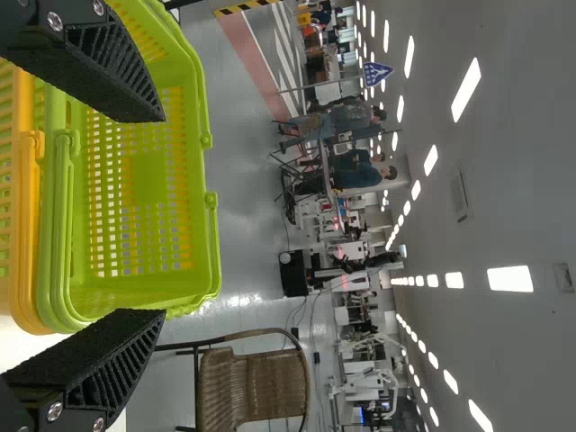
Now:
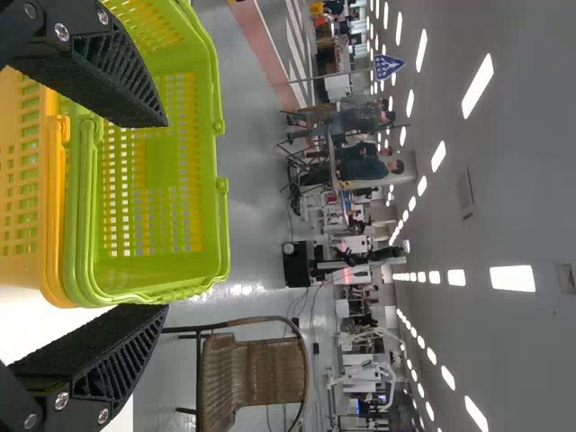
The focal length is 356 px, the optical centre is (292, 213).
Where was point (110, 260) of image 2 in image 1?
[96, 281]
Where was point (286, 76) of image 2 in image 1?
[276, 85]
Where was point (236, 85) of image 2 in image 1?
[226, 97]
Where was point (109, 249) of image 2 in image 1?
[95, 270]
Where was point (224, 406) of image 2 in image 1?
[224, 423]
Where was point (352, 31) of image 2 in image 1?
[340, 40]
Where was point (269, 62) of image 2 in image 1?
[259, 73]
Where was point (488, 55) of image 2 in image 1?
[474, 59]
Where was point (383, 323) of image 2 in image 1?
[383, 329]
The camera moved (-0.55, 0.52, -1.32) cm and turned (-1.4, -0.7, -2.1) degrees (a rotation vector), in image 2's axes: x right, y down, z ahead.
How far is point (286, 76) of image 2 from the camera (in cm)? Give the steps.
In image 1: (276, 85)
Lens distortion: small
Without the rotation = (276, 85) rotated by (1.4, 0.7, 2.1) degrees = (285, 75)
Parallax in x = 285 - 286 = -1 px, too small to triangulate
Estimated depth ≈ 562.7 cm
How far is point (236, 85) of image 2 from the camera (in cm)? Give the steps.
In image 1: (226, 97)
Lens distortion: small
Without the rotation = (226, 97) rotated by (1.4, 0.7, 2.1) degrees = (234, 85)
Parallax in x = 234 - 236 = -2 px, too small to triangulate
Estimated depth ≈ 350.1 cm
